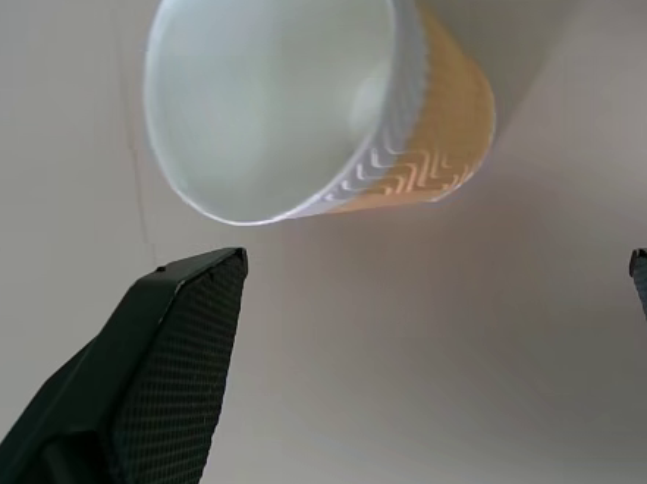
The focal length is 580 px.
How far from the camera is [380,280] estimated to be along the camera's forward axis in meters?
0.20

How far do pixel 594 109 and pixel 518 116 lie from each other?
0.02 metres

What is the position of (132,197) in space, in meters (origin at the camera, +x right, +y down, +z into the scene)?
(-0.089, -0.021, 0.278)

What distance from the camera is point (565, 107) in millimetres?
164

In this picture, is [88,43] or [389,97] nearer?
[389,97]

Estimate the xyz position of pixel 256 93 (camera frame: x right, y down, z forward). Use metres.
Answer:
(-0.018, -0.041, 0.159)

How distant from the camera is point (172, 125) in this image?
144 mm

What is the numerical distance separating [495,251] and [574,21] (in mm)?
73

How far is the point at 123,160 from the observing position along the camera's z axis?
0.921 feet

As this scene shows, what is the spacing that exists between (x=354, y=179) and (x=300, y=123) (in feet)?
0.19

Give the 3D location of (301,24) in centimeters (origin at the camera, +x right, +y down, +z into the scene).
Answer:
(-0.6, -5.9, 15.4)

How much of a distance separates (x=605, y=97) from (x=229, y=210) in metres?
0.11

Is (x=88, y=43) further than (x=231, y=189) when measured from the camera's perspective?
Yes

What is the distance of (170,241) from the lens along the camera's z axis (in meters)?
0.26

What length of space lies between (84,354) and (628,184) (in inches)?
5.73

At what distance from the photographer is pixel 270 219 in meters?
0.12

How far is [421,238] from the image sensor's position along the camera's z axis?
0.627 ft

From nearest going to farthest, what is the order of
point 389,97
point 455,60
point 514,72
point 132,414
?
point 132,414
point 389,97
point 455,60
point 514,72

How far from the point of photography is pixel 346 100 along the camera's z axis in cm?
18.7

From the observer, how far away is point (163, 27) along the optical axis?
0.14m

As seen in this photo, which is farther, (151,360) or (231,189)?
(231,189)

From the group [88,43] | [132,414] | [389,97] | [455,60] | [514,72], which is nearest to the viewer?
[132,414]
